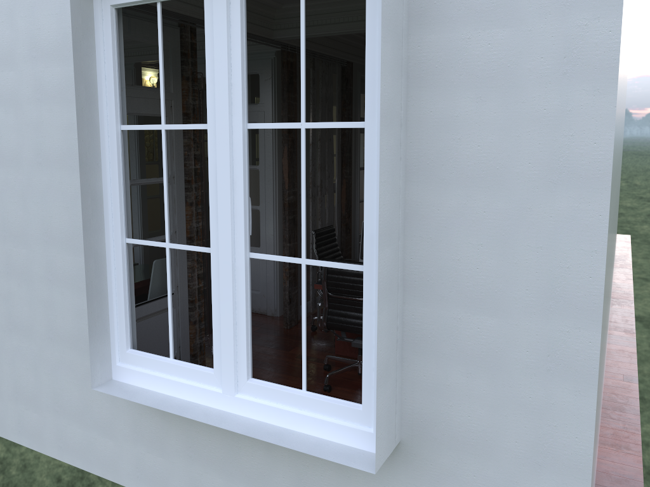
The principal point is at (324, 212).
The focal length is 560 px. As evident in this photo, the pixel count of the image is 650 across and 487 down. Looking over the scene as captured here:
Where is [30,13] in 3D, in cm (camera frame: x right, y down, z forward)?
(-159, -107, 303)

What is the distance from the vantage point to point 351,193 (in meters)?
6.74

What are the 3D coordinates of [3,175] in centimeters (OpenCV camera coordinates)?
(-189, -22, 331)

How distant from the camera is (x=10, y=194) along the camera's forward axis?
130 inches

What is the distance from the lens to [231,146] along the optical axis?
92.7 inches

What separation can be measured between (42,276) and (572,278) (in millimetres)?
2808

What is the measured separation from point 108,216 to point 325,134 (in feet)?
12.2

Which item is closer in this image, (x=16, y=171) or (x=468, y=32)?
(x=468, y=32)

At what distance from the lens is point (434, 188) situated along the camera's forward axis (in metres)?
2.10

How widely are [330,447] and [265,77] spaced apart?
4.25 meters

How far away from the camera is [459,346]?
212cm

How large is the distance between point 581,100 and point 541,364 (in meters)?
0.92

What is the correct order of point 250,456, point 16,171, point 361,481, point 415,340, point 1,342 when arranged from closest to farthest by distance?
point 415,340 → point 361,481 → point 250,456 → point 16,171 → point 1,342

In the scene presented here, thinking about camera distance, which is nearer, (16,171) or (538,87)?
(538,87)

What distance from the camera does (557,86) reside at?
73.2 inches

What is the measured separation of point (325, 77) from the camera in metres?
6.11

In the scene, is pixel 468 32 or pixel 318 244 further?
pixel 318 244

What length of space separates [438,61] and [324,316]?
2.67m

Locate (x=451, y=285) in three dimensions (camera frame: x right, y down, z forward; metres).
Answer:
(0.47, 0.28, 2.11)

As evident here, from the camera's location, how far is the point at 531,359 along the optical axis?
2.00 metres

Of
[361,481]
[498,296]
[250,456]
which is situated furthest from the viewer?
[250,456]

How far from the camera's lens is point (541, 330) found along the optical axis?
1.97 m

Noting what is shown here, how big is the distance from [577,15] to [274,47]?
4.16 meters
